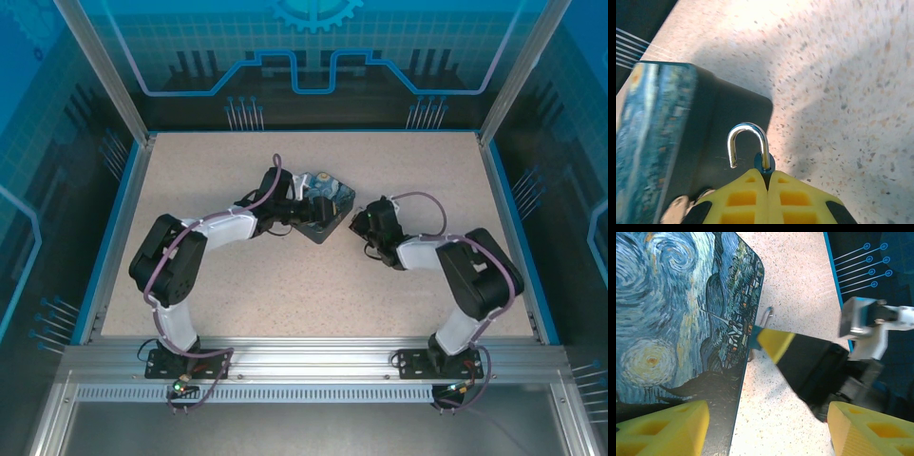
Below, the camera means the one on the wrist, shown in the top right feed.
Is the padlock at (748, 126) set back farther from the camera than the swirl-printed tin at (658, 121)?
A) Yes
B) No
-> B)
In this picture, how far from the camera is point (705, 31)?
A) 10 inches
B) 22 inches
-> A)
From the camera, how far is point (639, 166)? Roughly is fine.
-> 5 inches
